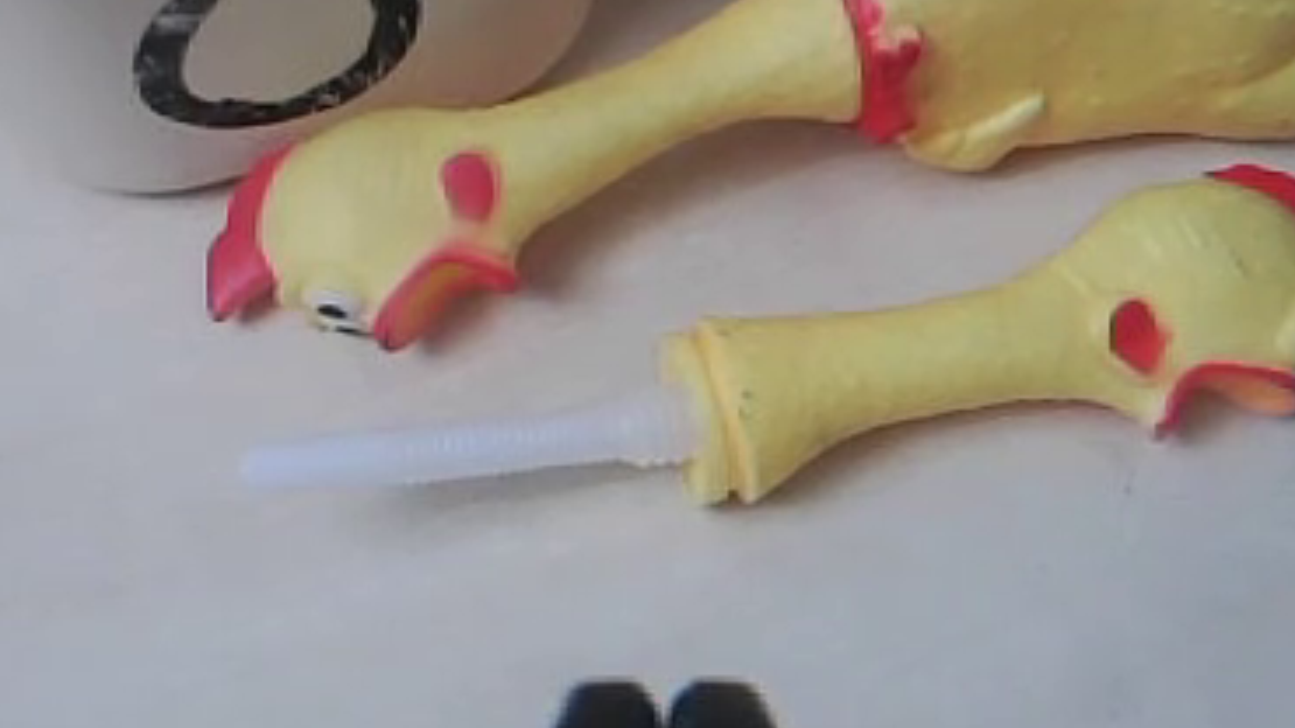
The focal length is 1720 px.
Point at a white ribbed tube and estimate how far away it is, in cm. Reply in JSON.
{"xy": [642, 432], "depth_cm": 36.5}
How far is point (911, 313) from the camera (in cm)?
37.1
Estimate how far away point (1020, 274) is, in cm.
37.9
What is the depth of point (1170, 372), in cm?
36.8
